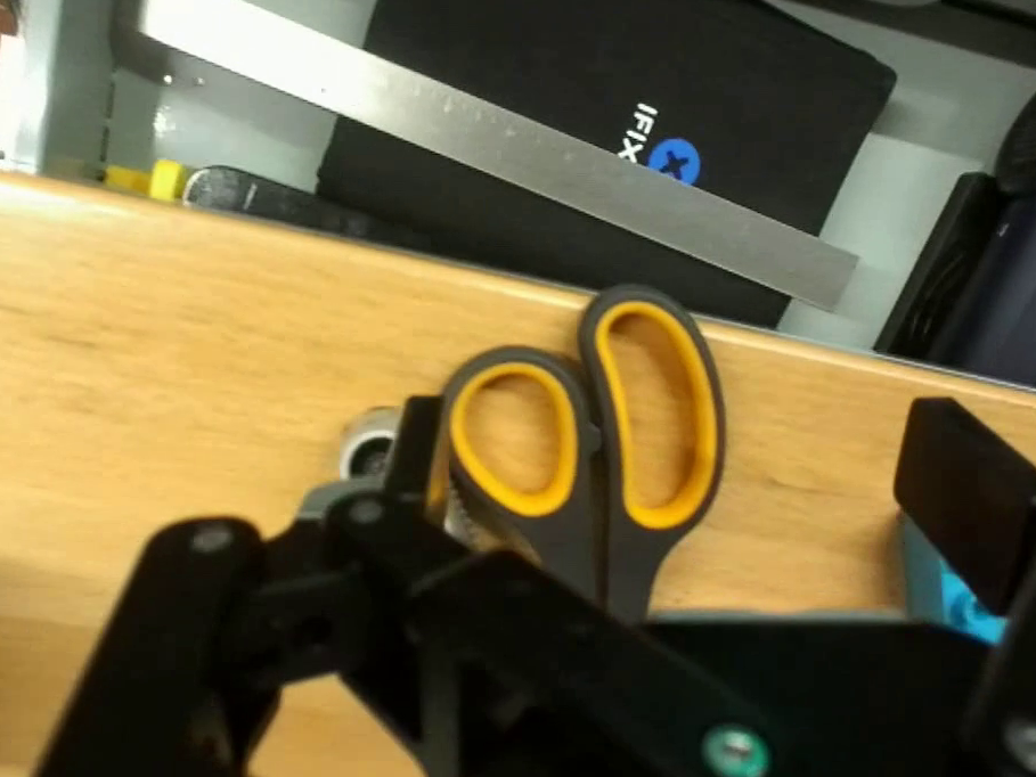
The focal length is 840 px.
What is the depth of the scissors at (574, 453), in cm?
22.3
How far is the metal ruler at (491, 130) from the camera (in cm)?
32.6
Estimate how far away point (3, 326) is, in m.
0.213
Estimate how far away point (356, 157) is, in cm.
34.7
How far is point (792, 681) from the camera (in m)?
0.086
